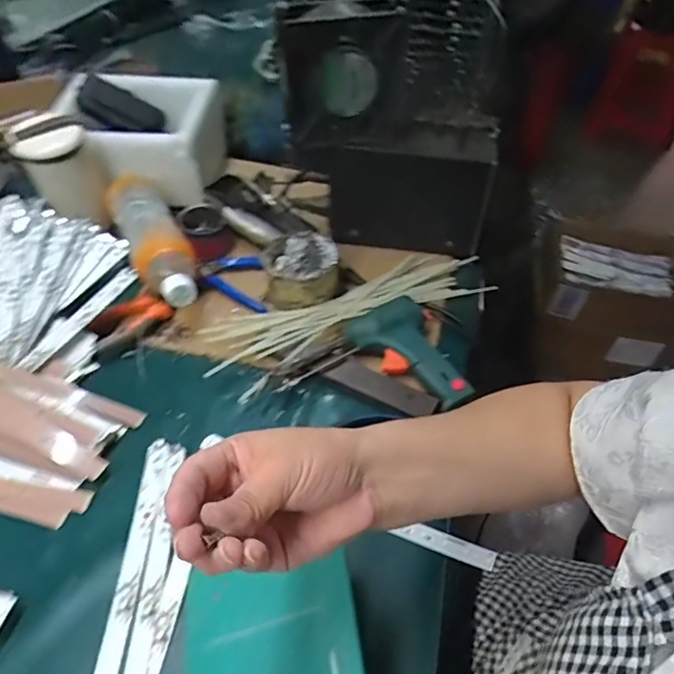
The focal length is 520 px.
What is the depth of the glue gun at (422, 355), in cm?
55.4
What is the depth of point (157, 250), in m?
0.576
